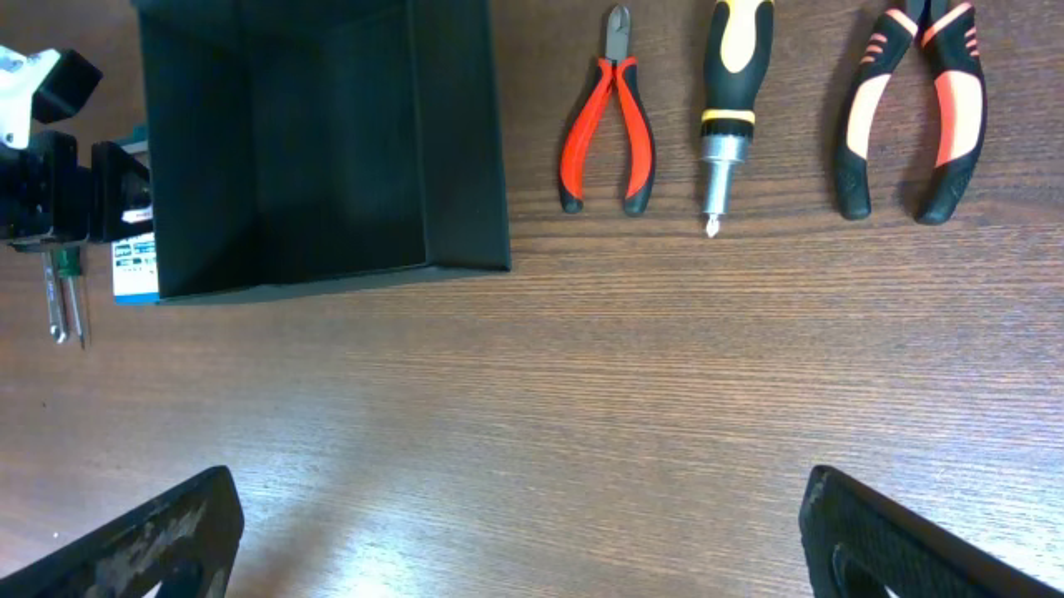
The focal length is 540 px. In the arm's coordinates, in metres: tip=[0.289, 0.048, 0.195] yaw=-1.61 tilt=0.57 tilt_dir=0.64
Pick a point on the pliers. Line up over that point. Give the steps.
Pliers: at (958, 125)
Where the gripper would land: (673, 365)
Gap right in the picture ≈ 0.119 m
Gap up in the picture ≈ 0.110 m
Picture right, in the arm's axes = (cos(yaw), sin(yaw)) = (cos(-1.61), sin(-1.61)) = (-0.039, -0.999)
Picture up, in the arm's axes = (-sin(yaw), cos(yaw)) = (0.999, -0.039)
Move = gap right × picture right + gap up × picture up = 0.119 × (-0.039, -0.999) + 0.110 × (0.999, -0.039) = (0.105, -0.123) m
Goal = tip + move = (0.289, 0.048) + (0.105, -0.123) = (0.394, -0.075) m
Length of the move = √(0.105² + (-0.123)²) = 0.162 m
Lined up to begin with (within 0.02 m)? 0.162 ≥ 0.02, so no
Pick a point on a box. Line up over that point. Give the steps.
Box: at (330, 188)
Where the gripper would land: (673, 365)
Gap right in the picture ≈ -0.230 m
Gap up in the picture ≈ 0.109 m
Picture right, in the arm's axes = (cos(yaw), sin(yaw)) = (cos(-1.61), sin(-1.61)) = (-0.039, -0.999)
Picture up, in the arm's axes = (-sin(yaw), cos(yaw)) = (0.999, -0.039)
Move = gap right × picture right + gap up × picture up = -0.230 × (-0.039, -0.999) + 0.109 × (0.999, -0.039) = (0.118, 0.226) m
Goal = tip + move = (0.289, 0.048) + (0.118, 0.226) = (0.407, 0.274) m
Length of the move = √(0.118² + 0.226²) = 0.255 m
Lined up to begin with (within 0.02 m)? 0.255 ≥ 0.02, so no
